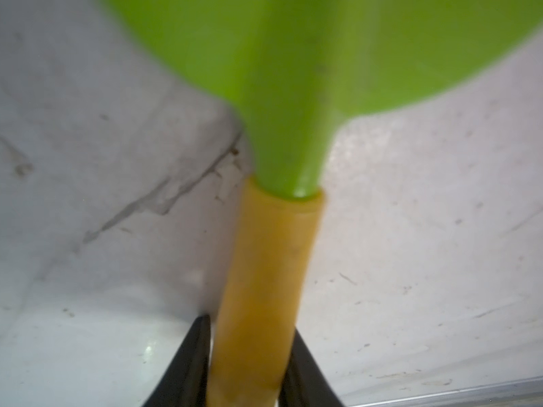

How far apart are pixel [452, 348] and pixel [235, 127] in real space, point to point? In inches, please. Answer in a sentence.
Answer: The direct distance between pixel [452, 348] and pixel [235, 127] works out to 7.4 inches.
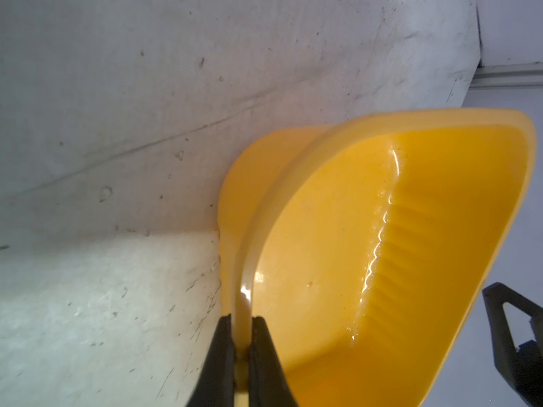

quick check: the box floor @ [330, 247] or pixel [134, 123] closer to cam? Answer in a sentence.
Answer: Of the box floor @ [330, 247] and pixel [134, 123], the lower depth value goes to pixel [134, 123].
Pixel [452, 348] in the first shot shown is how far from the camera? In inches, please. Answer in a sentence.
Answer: In camera coordinates, pixel [452, 348] in the first shot shown has a depth of 6.1 inches.
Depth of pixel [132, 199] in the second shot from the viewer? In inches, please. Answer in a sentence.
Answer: Measured from the camera, pixel [132, 199] in the second shot is 3.5 inches away.
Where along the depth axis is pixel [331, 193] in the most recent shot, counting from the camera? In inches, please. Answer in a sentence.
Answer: The distance between the lens and pixel [331, 193] in the most recent shot is 6.0 inches.
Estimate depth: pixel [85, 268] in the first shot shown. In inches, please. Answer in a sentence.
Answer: Seen from the camera, pixel [85, 268] in the first shot shown lies at a depth of 2.5 inches.
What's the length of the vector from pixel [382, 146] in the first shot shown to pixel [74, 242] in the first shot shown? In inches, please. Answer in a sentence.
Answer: The Euclidean distance from pixel [382, 146] in the first shot shown to pixel [74, 242] in the first shot shown measures 3.2 inches.
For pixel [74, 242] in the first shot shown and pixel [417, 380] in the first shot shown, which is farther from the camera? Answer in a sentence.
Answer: Depth comparison of pixel [74, 242] in the first shot shown and pixel [417, 380] in the first shot shown: the farther is pixel [417, 380] in the first shot shown.
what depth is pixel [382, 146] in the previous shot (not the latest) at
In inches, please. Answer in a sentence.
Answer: The distance from the camera to pixel [382, 146] in the previous shot (not the latest) comes out to 2.2 inches.
